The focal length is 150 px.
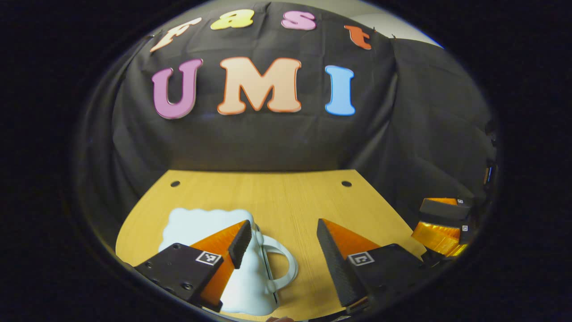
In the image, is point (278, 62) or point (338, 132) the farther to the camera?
point (338, 132)

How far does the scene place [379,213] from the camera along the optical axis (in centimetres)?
43.9

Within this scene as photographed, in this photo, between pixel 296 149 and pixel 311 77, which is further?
pixel 296 149

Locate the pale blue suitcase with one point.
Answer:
[196, 222]

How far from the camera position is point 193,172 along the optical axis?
2.114 feet

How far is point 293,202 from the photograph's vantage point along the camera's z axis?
513mm

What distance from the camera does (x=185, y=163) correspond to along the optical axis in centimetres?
60.9

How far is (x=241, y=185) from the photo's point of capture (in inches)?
23.08

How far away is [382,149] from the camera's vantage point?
72.7cm

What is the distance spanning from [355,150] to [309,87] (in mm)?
454

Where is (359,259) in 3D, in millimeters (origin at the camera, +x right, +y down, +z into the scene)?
(45, 66, 60)

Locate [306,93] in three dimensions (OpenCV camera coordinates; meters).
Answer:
(0.090, -0.340, 0.537)

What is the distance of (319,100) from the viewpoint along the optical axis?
1.841ft

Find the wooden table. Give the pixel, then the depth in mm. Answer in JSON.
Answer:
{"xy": [286, 197], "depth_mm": 538}

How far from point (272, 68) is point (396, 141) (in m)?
0.804

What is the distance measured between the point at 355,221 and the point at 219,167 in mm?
654

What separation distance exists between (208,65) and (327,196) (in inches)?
30.92

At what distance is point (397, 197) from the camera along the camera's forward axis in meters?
0.708

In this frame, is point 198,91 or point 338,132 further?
point 338,132
